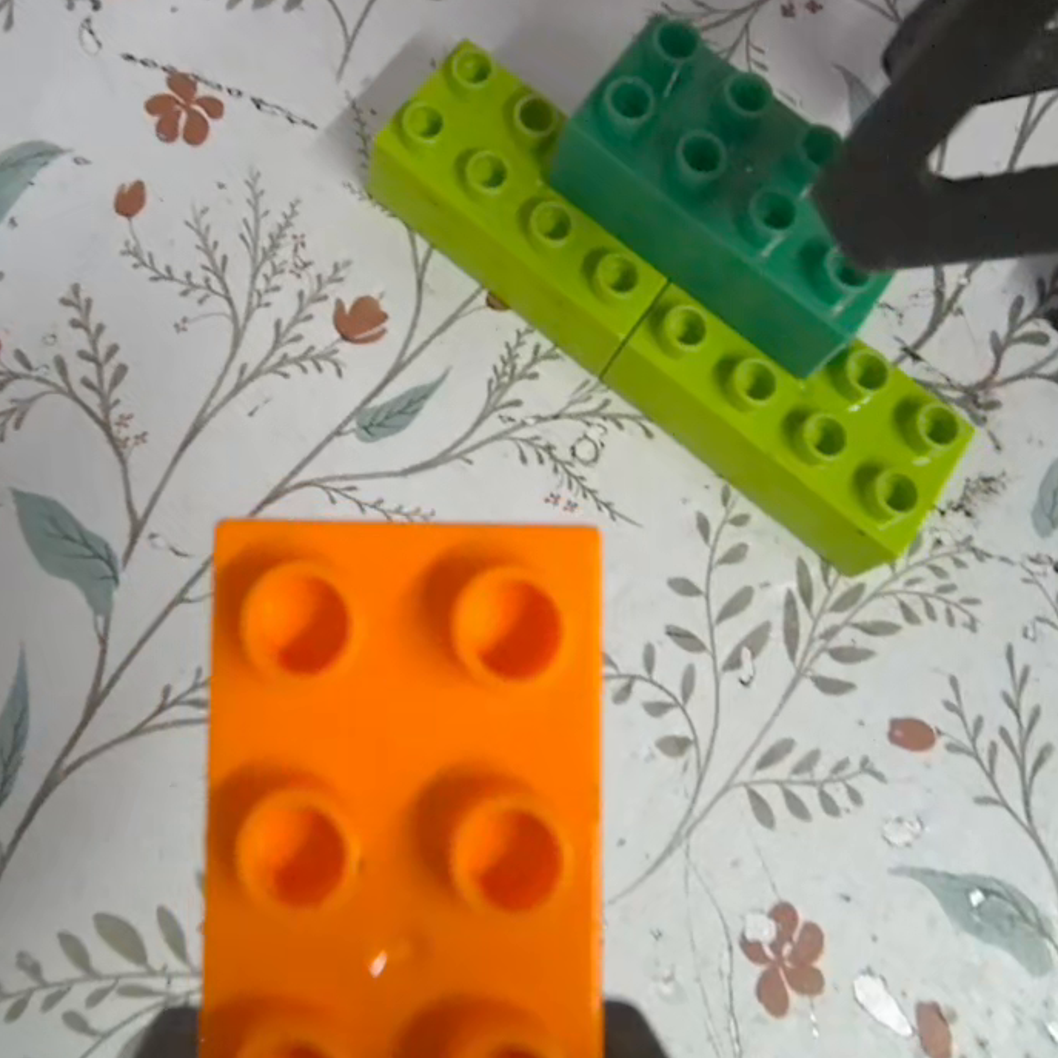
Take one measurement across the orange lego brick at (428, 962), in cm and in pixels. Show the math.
True span ≈ 3.0 cm
Edges: (205, 959), (599, 966)
Span in pixels = √((599 - 205)² + (966 - 959)²) = 394 px
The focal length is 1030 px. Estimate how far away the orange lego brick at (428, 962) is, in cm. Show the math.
Depth = focal length · true span / span in pixels = 1030 · 3.0 / 394 = 7.8 cm
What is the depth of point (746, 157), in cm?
19.4
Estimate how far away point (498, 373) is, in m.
0.216
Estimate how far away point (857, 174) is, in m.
0.149
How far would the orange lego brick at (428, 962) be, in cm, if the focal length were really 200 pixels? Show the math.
Depth = focal length · true span / span in pixels = 200 · 3.0 / 394 = 1.5 cm
